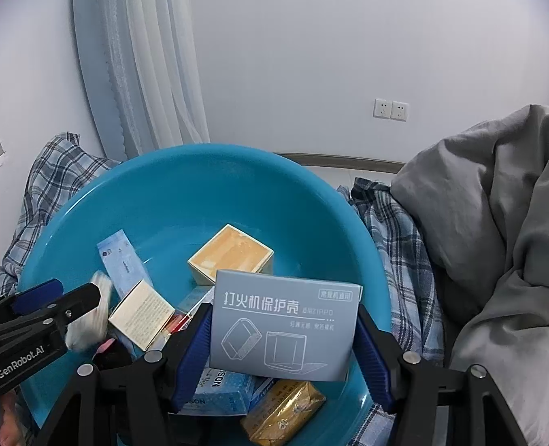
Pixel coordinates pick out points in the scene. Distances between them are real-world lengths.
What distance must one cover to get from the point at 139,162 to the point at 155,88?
1.380 ft

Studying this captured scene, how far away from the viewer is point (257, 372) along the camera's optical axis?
9.4 centimetres

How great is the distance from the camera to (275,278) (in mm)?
104

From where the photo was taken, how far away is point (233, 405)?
133 millimetres

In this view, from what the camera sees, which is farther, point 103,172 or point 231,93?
point 231,93

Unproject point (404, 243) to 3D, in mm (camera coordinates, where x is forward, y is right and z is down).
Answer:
(229, 132, 19)

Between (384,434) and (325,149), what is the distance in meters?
1.25

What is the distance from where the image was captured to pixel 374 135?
1131mm

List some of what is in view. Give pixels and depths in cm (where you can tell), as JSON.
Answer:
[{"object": "grey-blue lighter-case box", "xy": [285, 320], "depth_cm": 9.9}, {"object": "basin", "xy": [183, 163], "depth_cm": 27.0}, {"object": "grey quilt", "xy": [503, 255]}, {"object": "gold packet", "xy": [285, 414], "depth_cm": 11.3}]

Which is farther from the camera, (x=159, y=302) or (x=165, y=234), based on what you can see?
(x=165, y=234)

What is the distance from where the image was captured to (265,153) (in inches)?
10.44

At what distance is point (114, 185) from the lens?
24.5 cm

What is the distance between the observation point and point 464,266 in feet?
0.57

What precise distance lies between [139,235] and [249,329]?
236 mm

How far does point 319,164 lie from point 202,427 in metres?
1.28

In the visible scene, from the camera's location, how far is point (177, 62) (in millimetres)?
619

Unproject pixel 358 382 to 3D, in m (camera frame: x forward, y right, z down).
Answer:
(0.119, 0.050, 0.094)

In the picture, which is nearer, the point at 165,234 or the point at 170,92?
the point at 165,234
